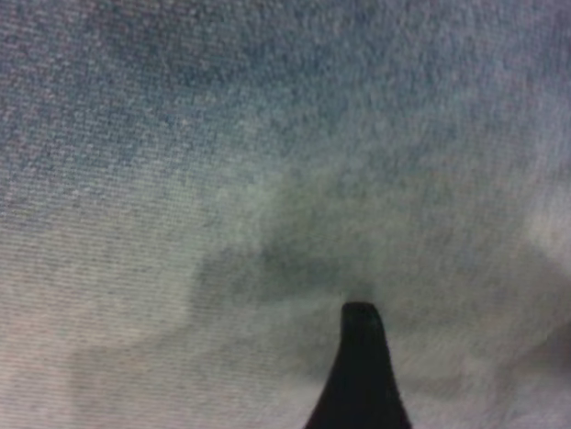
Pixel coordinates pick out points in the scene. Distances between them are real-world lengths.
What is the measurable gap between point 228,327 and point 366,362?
37 millimetres

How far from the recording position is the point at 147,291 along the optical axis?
0.394 feet

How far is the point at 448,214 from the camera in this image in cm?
12.3

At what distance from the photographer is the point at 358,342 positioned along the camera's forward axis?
0.345 feet

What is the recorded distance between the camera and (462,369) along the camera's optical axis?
134mm

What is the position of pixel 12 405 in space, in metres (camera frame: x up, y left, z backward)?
(-0.042, 0.059, -0.123)

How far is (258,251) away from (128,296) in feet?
0.096

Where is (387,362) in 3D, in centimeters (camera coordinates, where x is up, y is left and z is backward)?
(-2.6, -1.8, -9.9)

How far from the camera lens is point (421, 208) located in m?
0.122

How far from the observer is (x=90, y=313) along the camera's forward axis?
120 millimetres

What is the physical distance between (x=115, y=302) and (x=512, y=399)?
97mm

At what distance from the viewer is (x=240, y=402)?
129mm

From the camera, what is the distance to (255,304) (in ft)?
0.405

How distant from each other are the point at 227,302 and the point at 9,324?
0.045m

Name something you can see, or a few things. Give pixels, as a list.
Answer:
- cloth [264, 130]
